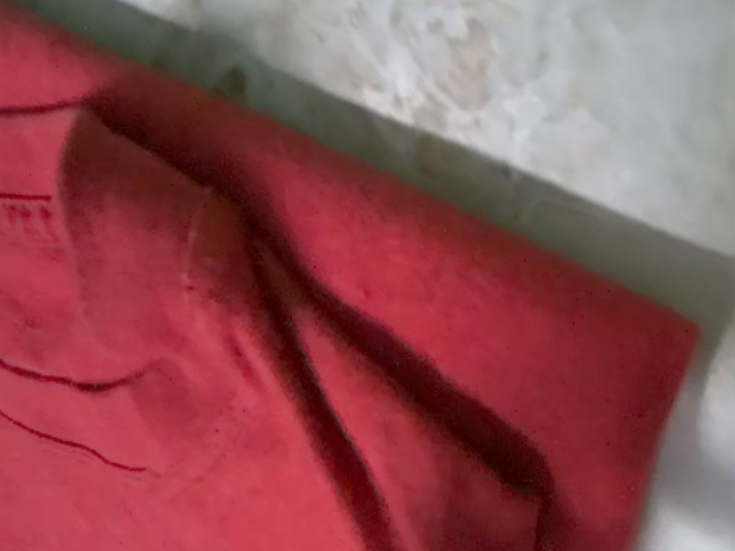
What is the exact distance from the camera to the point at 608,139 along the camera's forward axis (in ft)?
0.278

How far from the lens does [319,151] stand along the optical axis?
0.117 metres

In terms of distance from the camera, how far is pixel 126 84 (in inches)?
5.61

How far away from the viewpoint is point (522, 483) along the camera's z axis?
0.315 feet

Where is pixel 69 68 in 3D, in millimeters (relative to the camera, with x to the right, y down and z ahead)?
(-52, -37, 153)

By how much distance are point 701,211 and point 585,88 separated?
0.021 metres

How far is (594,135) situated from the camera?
8.6cm

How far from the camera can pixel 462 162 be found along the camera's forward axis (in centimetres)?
10.4

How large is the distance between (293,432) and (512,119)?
0.198 feet

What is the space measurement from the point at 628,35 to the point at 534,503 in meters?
0.059

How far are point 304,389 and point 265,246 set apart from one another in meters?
0.022

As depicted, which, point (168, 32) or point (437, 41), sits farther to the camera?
point (168, 32)

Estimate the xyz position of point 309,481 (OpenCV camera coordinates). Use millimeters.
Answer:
(-8, 32, 127)

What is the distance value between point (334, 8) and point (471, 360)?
55 mm

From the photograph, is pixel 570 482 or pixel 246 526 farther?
pixel 246 526

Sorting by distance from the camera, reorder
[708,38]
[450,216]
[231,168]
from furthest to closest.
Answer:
[231,168] > [450,216] > [708,38]

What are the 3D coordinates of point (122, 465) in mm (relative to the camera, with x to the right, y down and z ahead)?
(-52, 41, 186)

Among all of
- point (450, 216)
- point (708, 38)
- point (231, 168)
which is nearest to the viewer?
point (708, 38)

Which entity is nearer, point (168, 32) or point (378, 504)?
point (378, 504)

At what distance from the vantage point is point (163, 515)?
0.178 meters

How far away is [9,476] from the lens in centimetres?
24.1

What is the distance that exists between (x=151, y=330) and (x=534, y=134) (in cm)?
7.9

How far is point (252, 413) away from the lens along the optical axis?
133 millimetres
